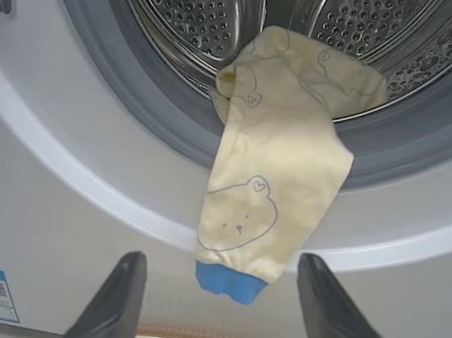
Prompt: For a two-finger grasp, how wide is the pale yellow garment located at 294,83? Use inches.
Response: 3.8 in.

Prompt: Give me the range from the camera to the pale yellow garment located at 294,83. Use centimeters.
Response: 35.1 cm.

